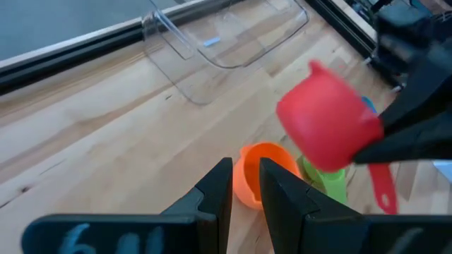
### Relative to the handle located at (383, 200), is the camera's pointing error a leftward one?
yes

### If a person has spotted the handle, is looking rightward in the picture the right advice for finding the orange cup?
no

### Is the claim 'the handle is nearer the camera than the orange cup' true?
yes

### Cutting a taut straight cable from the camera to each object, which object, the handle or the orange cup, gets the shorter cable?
the handle

